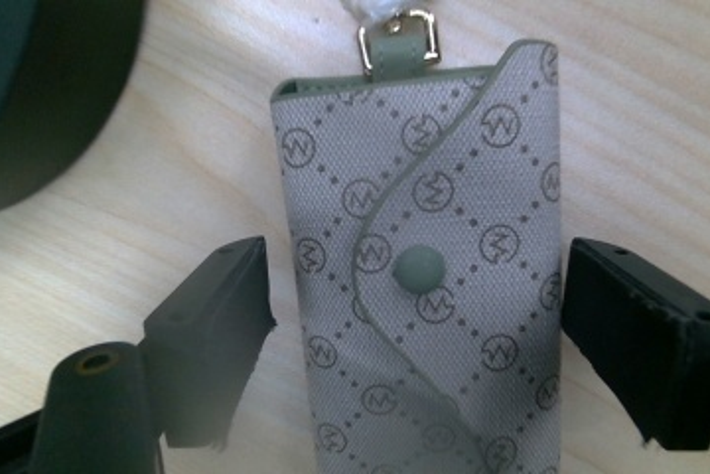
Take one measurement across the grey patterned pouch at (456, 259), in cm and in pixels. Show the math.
True size ≈ 5.9 cm
Edge pixels: (297, 264), (559, 257)
Apparent size = √((559 - 297)² + (264 - 257)²) = 262 px
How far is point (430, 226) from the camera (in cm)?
8.9
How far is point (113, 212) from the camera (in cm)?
12.0
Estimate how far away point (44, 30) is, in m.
0.084
